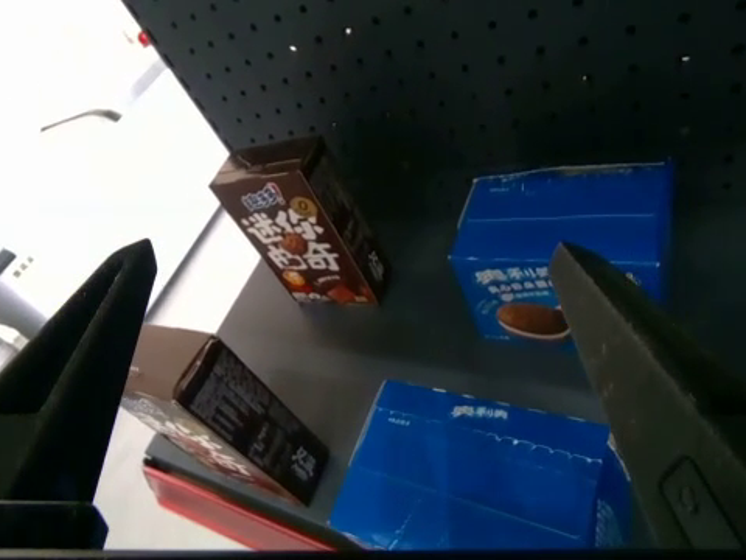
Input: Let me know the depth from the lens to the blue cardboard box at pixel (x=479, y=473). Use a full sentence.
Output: From the viewpoint of this photo, the blue cardboard box at pixel (x=479, y=473) is 217 millimeters away.
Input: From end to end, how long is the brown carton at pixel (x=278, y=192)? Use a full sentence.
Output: The object referred to as the brown carton at pixel (x=278, y=192) is roughly 151 millimeters long.
